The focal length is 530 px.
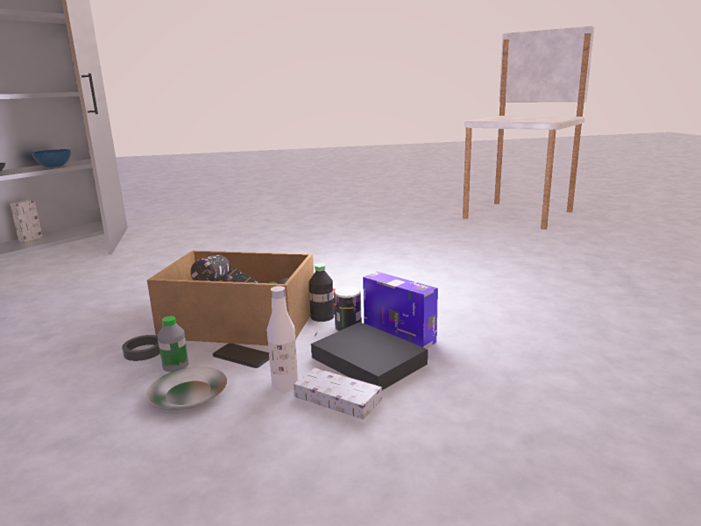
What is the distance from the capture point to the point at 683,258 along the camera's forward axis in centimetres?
195.0

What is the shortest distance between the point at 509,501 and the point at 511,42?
2.348 meters

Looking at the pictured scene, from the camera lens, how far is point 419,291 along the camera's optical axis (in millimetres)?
1311

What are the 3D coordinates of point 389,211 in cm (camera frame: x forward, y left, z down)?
(278.7, -20.3, -26.7)

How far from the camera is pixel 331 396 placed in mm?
1100

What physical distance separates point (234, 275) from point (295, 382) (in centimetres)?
46.0

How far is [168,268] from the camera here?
1.484 metres

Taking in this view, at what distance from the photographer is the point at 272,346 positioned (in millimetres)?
1153

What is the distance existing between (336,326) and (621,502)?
792mm

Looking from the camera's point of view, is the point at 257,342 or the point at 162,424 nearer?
the point at 162,424

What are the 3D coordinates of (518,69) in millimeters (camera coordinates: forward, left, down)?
(2630, -825, -950)

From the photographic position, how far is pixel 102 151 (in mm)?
2237

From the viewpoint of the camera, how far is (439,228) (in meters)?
2.444

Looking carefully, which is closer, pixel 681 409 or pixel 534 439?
pixel 534 439

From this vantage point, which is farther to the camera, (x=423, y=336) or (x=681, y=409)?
(x=423, y=336)

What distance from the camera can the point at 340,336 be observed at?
1.340m

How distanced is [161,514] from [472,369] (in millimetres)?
722
